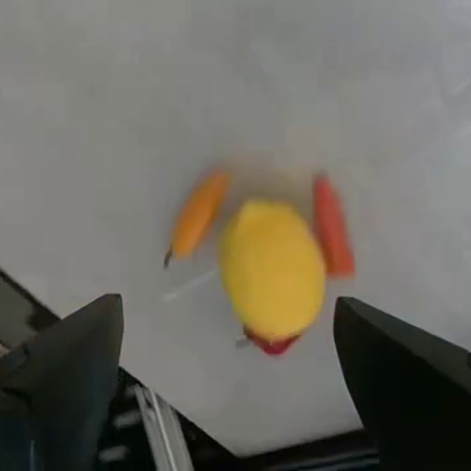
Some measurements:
How deep is the lemon located at [271, 255] relative to the fingertips, in the gripper's pointing direction (cm)?
About 7.3 centimetres.

To get my fingers lined up with the lemon located at [271, 255], which way and how far do I move sideways (cm)?
Right by 2.5 centimetres.

